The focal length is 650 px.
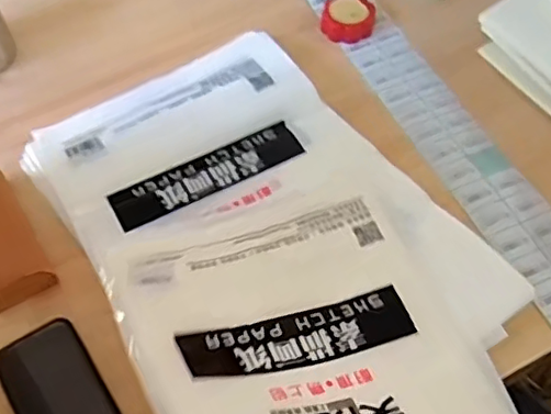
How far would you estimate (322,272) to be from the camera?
59.7cm

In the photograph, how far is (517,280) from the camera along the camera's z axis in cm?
58.2

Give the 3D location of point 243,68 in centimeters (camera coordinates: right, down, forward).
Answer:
(-3.7, -15.4, 74.2)

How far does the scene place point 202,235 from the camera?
24.32 inches

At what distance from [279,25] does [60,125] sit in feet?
0.981

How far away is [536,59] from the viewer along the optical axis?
0.704 m

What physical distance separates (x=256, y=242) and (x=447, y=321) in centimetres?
18.7

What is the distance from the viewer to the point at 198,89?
0.732m

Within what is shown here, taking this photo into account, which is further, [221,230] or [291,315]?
[221,230]

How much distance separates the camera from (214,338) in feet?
1.738

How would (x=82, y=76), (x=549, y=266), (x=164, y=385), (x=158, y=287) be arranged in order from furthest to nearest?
(x=82, y=76) → (x=549, y=266) → (x=158, y=287) → (x=164, y=385)

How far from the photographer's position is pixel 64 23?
879 mm

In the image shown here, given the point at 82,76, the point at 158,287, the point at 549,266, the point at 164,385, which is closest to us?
the point at 164,385

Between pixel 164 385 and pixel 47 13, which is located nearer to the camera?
pixel 164 385

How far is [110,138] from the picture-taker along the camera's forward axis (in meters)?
0.692

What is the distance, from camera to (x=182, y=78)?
756mm

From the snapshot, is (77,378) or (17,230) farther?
(17,230)

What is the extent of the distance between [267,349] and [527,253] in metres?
0.281

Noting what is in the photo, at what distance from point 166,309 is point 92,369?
10.2 centimetres

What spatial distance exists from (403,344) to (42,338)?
32.3 centimetres

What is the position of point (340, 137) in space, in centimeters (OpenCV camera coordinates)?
(6.8, -7.2, 69.3)

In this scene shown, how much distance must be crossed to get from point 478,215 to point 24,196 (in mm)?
472

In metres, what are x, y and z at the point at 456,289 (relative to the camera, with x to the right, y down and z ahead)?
(0.161, 0.074, 0.582)
